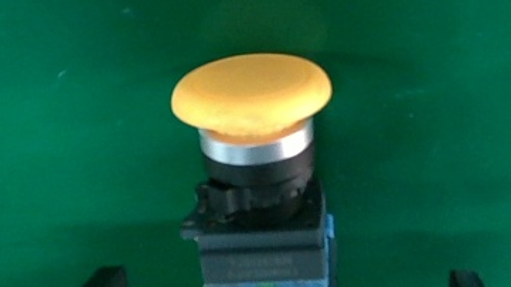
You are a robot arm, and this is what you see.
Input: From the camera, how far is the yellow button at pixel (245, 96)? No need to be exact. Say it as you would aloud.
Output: Thirteen centimetres
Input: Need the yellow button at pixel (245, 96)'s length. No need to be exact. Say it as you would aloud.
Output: Four centimetres
